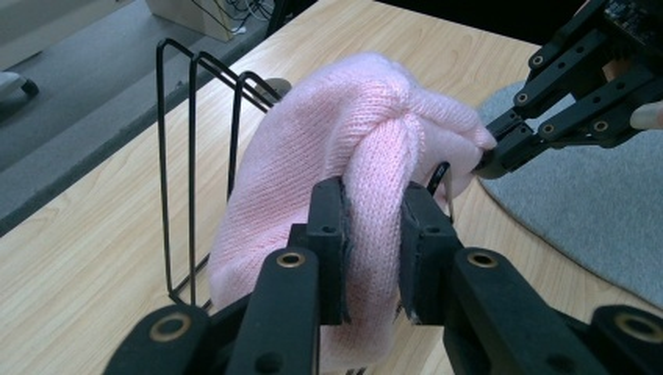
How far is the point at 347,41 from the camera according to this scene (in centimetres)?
46.7

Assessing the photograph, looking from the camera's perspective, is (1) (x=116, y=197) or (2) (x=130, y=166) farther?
(2) (x=130, y=166)

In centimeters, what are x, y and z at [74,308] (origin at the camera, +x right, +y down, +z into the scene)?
(-21.2, 10.0, 27.7)

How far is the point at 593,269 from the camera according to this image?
0.261 m

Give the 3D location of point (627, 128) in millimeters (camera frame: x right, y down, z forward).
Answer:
(138, -27, 157)

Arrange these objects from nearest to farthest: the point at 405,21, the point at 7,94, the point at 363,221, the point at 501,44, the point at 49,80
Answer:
the point at 363,221
the point at 501,44
the point at 405,21
the point at 7,94
the point at 49,80

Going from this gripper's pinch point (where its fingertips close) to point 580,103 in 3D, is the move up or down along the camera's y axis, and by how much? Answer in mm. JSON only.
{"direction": "up", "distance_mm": 50}

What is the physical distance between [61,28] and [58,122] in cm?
40.6

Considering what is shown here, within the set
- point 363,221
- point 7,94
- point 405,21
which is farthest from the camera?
point 7,94

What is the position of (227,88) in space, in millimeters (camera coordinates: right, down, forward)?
(-132, -125, 426)

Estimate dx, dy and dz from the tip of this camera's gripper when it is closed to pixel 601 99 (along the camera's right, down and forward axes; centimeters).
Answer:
(12.1, -5.0, 5.0)

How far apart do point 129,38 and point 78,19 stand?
0.580 meters

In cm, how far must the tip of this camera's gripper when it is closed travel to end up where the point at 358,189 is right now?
2.3

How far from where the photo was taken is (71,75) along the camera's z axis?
1447mm

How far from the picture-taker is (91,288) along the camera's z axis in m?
0.286

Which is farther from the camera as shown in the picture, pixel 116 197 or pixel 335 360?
pixel 116 197

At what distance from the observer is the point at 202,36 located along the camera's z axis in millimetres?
1555

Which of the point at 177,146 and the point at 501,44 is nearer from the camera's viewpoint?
the point at 177,146

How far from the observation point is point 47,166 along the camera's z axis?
115.8cm

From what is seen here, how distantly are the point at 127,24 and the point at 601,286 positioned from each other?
205.2cm

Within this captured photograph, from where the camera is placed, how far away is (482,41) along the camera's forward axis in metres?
0.449

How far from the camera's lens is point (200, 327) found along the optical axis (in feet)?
0.180

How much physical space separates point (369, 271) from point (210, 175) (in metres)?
0.295

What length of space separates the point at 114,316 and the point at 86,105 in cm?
138.6

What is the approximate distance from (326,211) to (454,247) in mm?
31

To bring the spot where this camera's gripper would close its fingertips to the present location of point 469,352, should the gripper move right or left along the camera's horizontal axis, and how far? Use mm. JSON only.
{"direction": "right", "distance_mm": 17}

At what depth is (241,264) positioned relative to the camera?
0.331 feet
